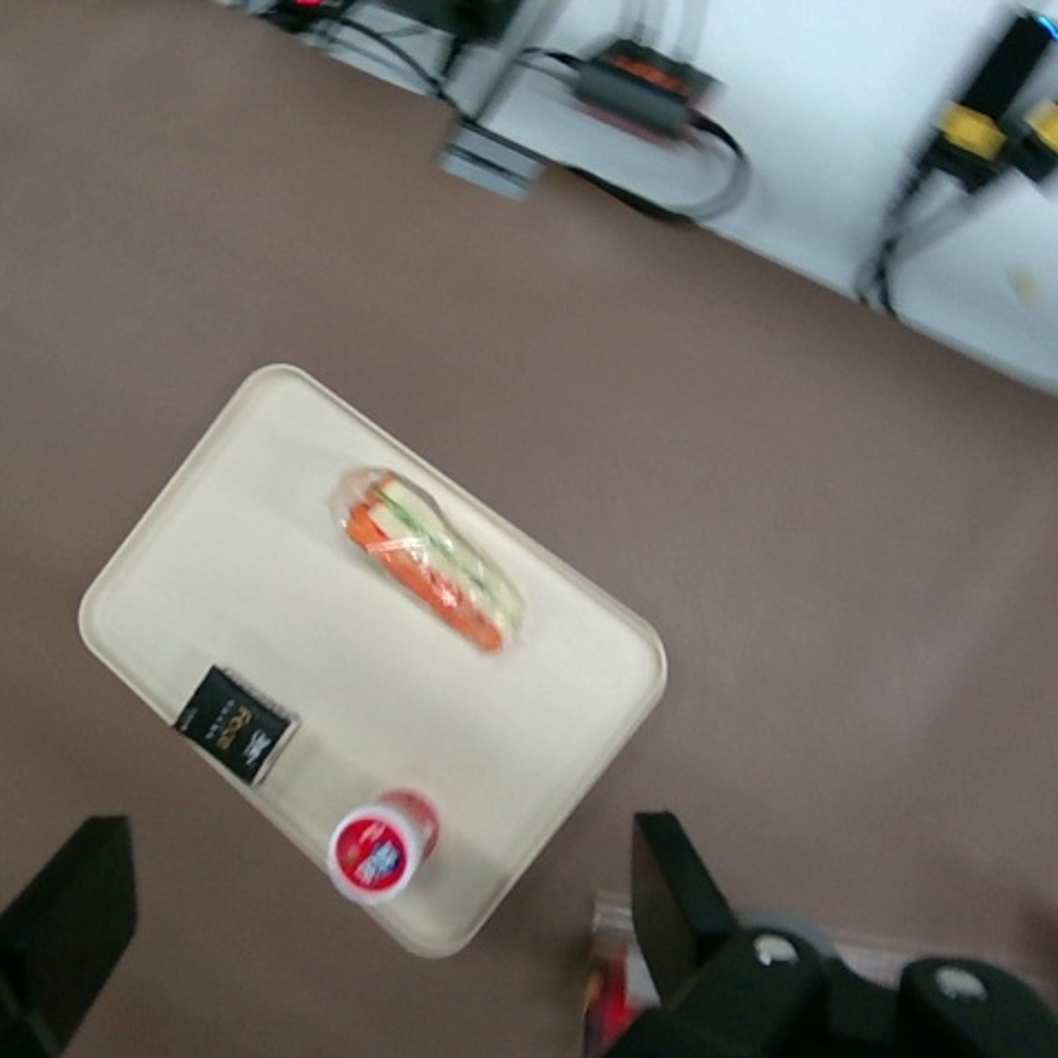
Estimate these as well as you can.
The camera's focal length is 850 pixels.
required jaw opening for the small black packet:
52 millimeters
length estimate for the small black packet:
73 millimeters
measured distance the tray seen at x=236, y=574 to the small black packet seen at x=241, y=728:
116 millimeters
the tray camera depth:
639 millimeters
